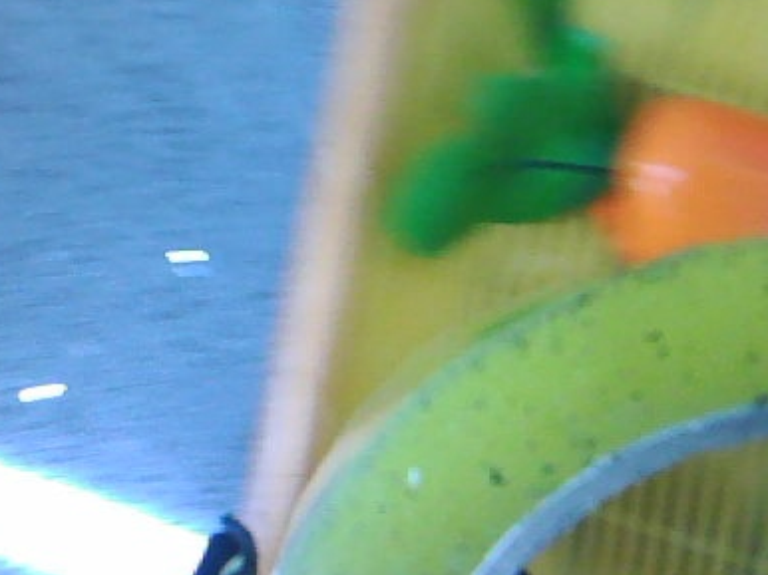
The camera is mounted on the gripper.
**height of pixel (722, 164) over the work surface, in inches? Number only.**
1.8

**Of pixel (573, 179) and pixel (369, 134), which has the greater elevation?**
pixel (369, 134)

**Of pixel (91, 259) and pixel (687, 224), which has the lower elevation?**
pixel (91, 259)

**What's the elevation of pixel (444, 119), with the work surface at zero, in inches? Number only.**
2.2

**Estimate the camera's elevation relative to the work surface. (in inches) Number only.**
10.0

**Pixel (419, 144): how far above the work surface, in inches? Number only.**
2.4

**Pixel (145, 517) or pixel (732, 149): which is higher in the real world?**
pixel (732, 149)

